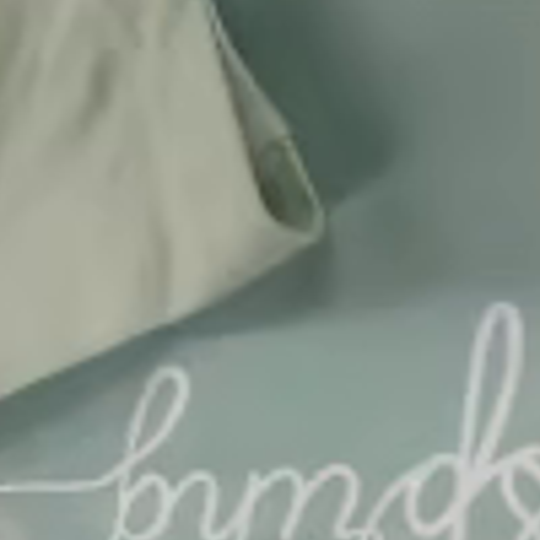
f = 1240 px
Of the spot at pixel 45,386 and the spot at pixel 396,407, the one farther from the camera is the spot at pixel 45,386.
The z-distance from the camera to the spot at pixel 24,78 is 10 inches.
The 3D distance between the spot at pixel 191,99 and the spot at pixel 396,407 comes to 3 inches.
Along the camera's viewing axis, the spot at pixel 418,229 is 8 inches out.
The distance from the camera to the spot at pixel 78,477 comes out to 10 inches.
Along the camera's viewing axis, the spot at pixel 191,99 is 9 inches out.
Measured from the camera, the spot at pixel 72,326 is 10 inches away.
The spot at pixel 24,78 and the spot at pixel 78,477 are 3 inches apart.
